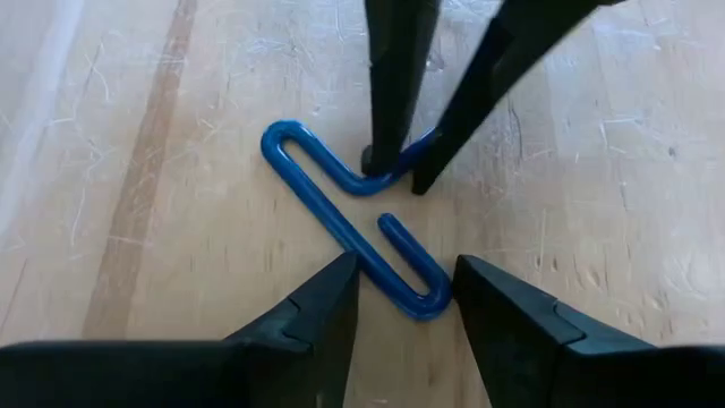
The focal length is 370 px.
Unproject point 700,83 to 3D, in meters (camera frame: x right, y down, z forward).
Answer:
(0.113, -0.042, 0.122)

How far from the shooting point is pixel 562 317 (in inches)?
2.58

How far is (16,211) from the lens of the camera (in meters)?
0.107

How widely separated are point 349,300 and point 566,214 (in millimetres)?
72

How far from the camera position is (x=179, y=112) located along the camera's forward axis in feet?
0.387

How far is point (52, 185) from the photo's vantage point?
4.34 inches

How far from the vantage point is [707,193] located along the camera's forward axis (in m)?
0.112

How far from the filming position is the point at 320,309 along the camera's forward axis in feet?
0.232

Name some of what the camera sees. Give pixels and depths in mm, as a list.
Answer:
- blue S-shaped hook (340, 215): 107 mm

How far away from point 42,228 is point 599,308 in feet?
0.535

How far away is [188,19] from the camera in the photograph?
5.01 inches

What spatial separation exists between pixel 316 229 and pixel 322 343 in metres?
0.049

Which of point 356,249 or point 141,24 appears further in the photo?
point 141,24

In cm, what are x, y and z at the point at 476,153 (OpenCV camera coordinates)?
(3.5, -1.7, 11.5)

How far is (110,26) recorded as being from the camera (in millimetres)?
126

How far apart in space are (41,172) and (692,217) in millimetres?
199
